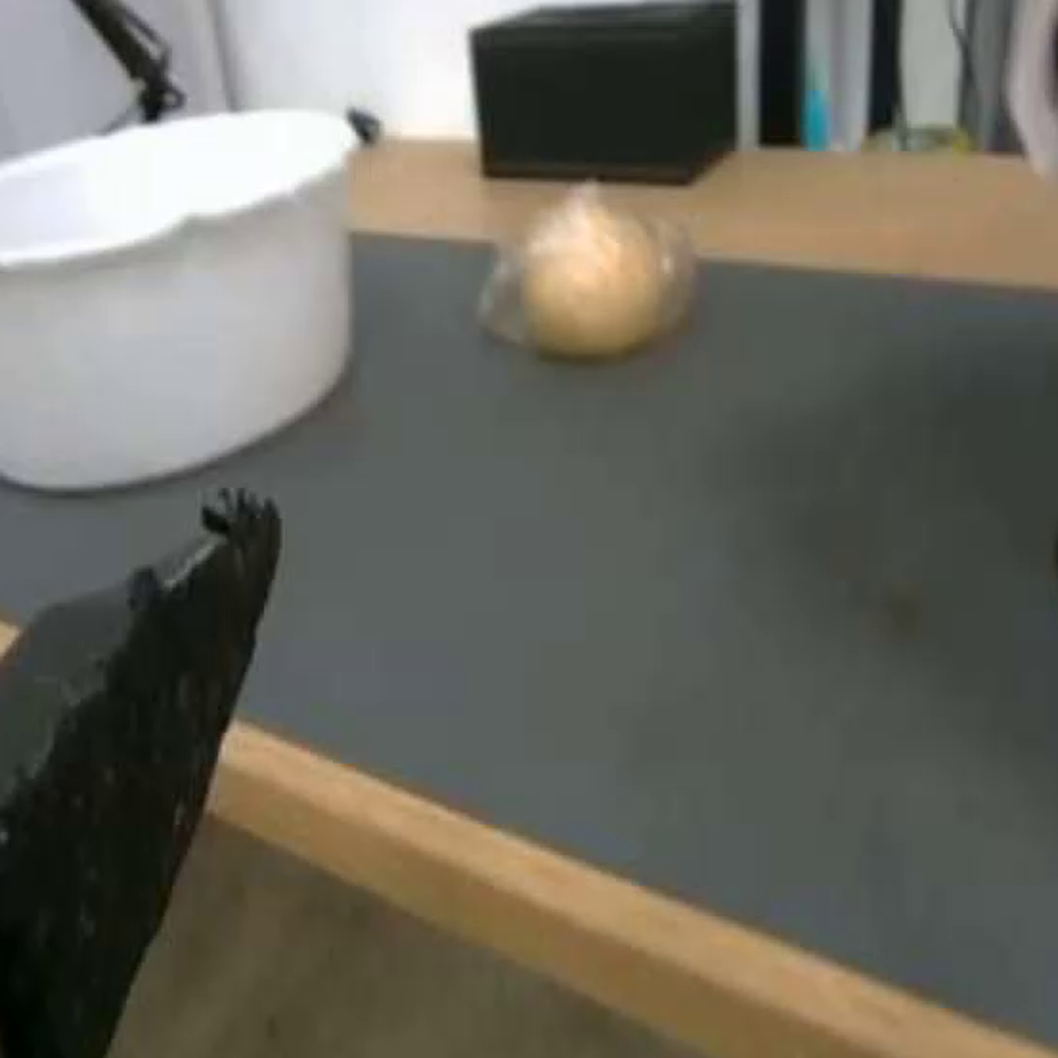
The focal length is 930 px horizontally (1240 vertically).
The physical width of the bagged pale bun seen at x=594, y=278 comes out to 9 centimeters.
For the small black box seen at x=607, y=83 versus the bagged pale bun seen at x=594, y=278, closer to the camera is the bagged pale bun.
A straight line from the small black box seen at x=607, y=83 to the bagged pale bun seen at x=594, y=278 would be 31 centimeters long.
